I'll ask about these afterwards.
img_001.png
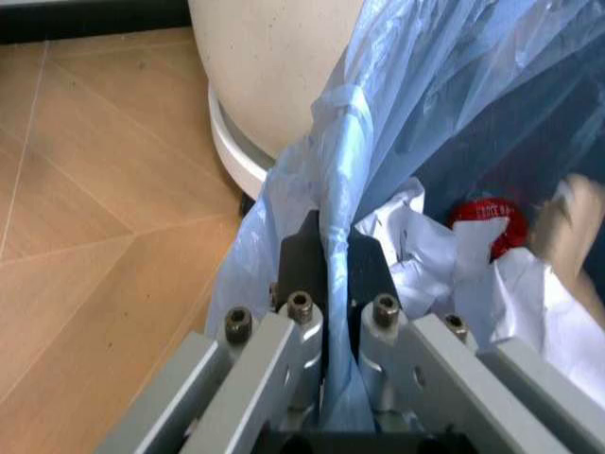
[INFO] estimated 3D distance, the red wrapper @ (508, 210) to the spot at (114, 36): 856 millimetres
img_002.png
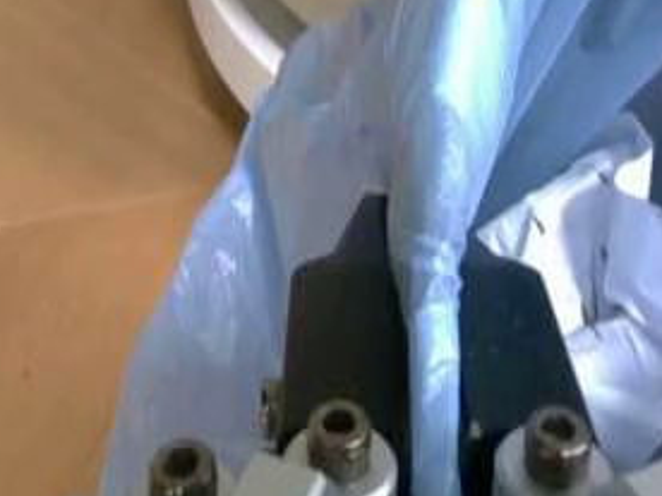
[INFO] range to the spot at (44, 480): 480 millimetres
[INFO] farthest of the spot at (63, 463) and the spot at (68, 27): The spot at (68, 27)
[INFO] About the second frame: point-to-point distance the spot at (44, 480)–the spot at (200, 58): 272 millimetres
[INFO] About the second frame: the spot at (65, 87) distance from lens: 604 millimetres
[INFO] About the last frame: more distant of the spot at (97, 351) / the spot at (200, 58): The spot at (200, 58)
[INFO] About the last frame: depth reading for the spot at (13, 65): 611 millimetres
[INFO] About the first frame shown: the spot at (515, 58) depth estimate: 162 millimetres
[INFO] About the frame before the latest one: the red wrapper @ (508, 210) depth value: 223 millimetres
